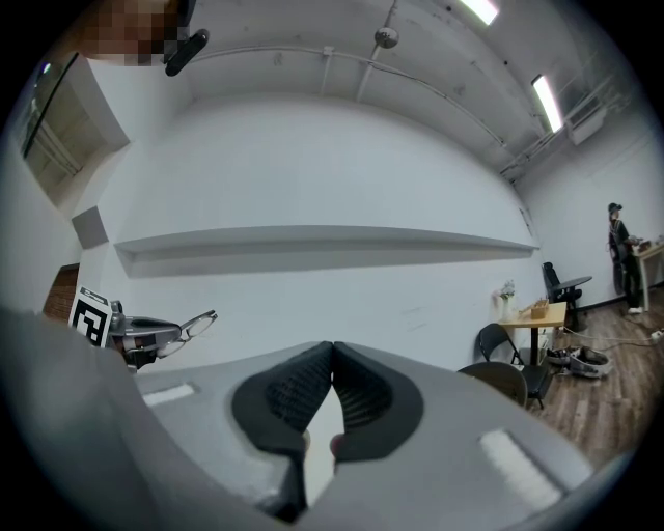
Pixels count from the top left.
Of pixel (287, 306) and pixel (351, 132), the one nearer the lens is pixel (287, 306).
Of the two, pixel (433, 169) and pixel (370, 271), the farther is pixel (433, 169).
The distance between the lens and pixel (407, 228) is 774 mm.
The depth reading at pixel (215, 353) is 553 mm.
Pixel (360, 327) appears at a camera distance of 740 mm.
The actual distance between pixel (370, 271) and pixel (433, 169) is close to 1075 mm.
